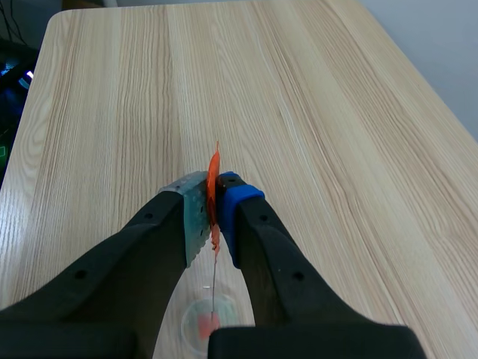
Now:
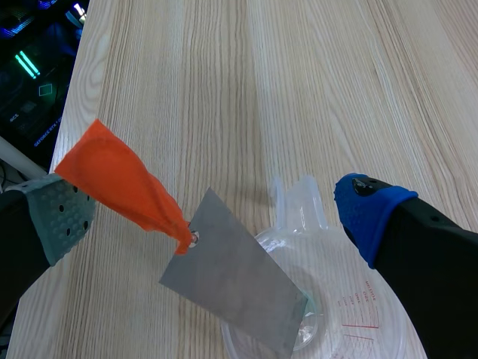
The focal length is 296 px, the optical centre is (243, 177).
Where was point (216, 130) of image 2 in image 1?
[146, 172]
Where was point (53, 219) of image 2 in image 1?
on the gripper
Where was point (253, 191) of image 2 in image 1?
hidden
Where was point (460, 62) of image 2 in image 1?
[347, 101]
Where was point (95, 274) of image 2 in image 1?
hidden
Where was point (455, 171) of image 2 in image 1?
[346, 187]
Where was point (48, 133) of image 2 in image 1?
hidden
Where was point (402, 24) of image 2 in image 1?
[300, 75]
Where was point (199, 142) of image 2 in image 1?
[131, 185]
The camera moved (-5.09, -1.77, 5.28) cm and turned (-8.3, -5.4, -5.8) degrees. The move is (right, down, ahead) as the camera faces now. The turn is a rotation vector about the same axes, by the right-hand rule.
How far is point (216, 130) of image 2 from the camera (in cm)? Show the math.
In image 1: (146, 172)
Lens distortion: small
Corrected for the turn = (146, 172) rotated by (8.3, 5.4, 5.8) degrees = (178, 121)
Disparity in x = 178 - 216 = -38 px
Pixels from centre = 178 - 243 = -65 px
Depth = (focal length * move right - pixels from centre * move ahead) / disparity = (296 * (-5.09) - (-65) * 5.28) / (-38) = (-1506.64 - (-343.2)) / (-38) = -1163.44 / (-38) = 30.6 cm
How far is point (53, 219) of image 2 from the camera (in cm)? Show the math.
In image 1: it moves with the camera, so can't triangulate
Depth by eye ≈ 9.0 cm
